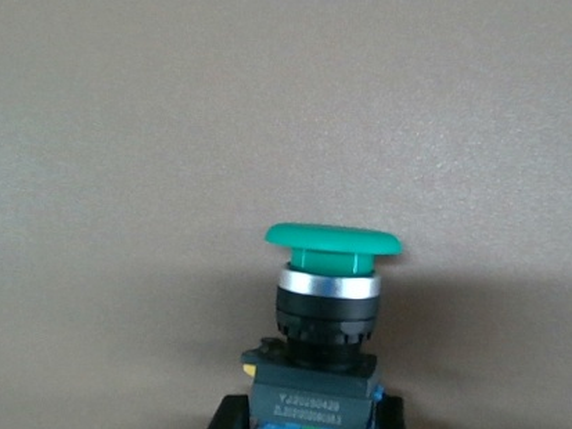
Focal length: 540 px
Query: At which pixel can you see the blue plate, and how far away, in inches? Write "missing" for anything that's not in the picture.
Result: missing
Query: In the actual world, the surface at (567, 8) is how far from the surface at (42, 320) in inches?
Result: Approximately 7.9 in
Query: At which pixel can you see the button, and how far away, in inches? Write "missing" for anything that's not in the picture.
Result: (319, 343), 5.8 in
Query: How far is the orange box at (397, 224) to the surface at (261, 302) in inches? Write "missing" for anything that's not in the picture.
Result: missing
